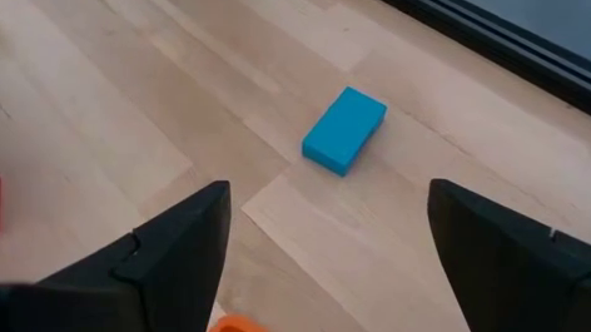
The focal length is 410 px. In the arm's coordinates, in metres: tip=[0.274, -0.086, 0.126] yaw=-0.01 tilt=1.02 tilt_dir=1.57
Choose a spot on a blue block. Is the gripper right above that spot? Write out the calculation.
Blue block: pixel (336, 139)
Going straight down, the gripper lands at: (318, 323)
Error right in the image: about 0.014 m
Error up in the image: about 0.112 m
Image right, in the arm's axes = (cos(yaw), sin(yaw)) = (cos(-0.01), sin(-0.01)) = (1.000, -0.010)
Image up, in the arm's axes = (-sin(yaw), cos(yaw)) = (0.010, 1.000)
Move = error right * image right + error up * image up = 0.014 * (1.000, -0.010) + 0.112 * (0.010, 1.000) = (0.015, 0.112) m
Goal = tip + move = (0.274, -0.086) + (0.015, 0.112) = (0.289, 0.026) m
Length of the move = sqrt(0.015^2 + 0.112^2) = 0.113 m
Lined up (within 0.02 m)? 0.113 >= 0.02, so no
